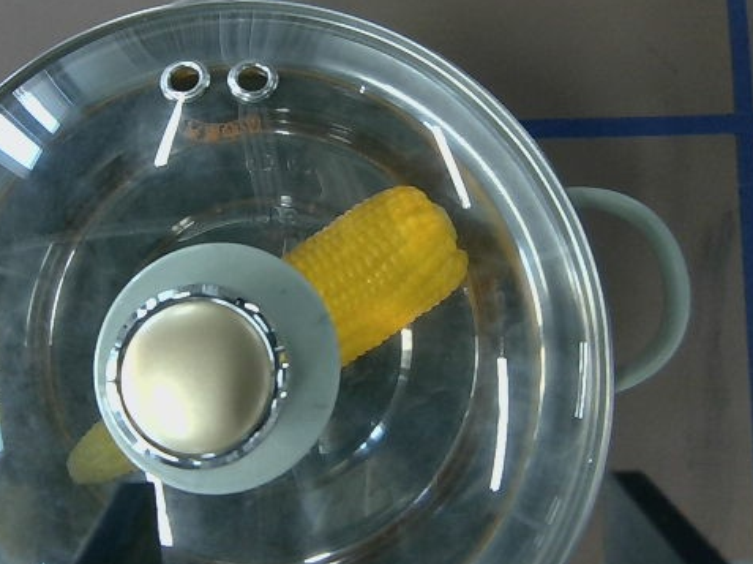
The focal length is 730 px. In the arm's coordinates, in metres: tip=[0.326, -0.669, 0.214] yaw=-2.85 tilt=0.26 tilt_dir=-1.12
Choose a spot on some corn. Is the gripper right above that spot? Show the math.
Corn: pixel (385, 261)
Where the gripper would land: (366, 414)
Error right in the image ~ 0.009 m
Error up in the image ~ 0.061 m
Image right, in the arm's axes = (cos(yaw), sin(yaw)) = (cos(-2.85), sin(-2.85)) = (-0.958, -0.287)
Image up, in the arm's axes = (-sin(yaw), cos(yaw)) = (0.287, -0.958)
Move = error right * image right + error up * image up = 0.009 * (-0.958, -0.287) + 0.061 * (0.287, -0.958) = (0.009, -0.061) m
New position = tip + move = (0.326, -0.669) + (0.009, -0.061) = (0.335, -0.730) m
Distance to move = sqrt(0.009**2 + (-0.061)**2) = 0.062 m
Lined up (within 0.02 m)? 0.062 >= 0.02, so no
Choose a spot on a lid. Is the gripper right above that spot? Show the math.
Lid: pixel (87, 275)
Where the gripper would land: (366, 414)
Error right in the image ~ -0.117 m
Error up in the image ~ 0.061 m
Image right, in the arm's axes = (cos(yaw), sin(yaw)) = (cos(-2.85), sin(-2.85)) = (-0.958, -0.287)
Image up, in the arm's axes = (-sin(yaw), cos(yaw)) = (0.287, -0.958)
Move = error right * image right + error up * image up = -0.117 * (-0.958, -0.287) + 0.061 * (0.287, -0.958) = (0.130, -0.025) m
New position = tip + move = (0.326, -0.669) + (0.130, -0.025) = (0.456, -0.694) m
Distance to move = sqrt(0.130**2 + (-0.025)**2) = 0.132 m
Lined up (within 0.02 m)? 0.132 >= 0.02, so no
